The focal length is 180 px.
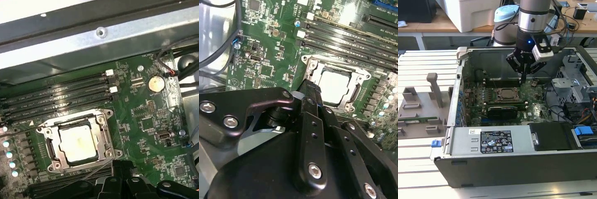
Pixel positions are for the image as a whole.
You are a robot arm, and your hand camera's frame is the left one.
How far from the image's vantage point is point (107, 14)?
77 mm

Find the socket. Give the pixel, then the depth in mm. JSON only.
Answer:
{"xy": [79, 140], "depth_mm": 230}

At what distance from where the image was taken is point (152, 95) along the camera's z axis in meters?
0.228

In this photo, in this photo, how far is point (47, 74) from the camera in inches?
8.69

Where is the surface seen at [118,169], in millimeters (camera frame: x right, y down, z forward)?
(14, 52, 131)

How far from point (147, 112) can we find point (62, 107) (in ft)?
0.362

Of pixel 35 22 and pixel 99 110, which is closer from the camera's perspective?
pixel 35 22

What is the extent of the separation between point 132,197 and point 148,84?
15.1 cm

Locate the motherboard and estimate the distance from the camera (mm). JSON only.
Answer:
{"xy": [147, 111], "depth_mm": 230}

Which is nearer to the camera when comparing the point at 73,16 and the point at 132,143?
the point at 73,16

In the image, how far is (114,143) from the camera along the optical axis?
0.237m

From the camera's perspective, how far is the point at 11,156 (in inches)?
9.38

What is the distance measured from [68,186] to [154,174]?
167 millimetres

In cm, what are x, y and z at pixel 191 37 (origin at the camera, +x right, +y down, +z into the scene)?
(9.5, -6.4, 17.7)

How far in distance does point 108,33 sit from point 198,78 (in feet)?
0.684

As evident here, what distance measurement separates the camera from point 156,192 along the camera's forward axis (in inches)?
4.13

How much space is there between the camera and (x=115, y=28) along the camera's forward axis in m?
0.078

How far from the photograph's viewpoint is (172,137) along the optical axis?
231 mm

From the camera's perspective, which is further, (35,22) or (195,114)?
(195,114)
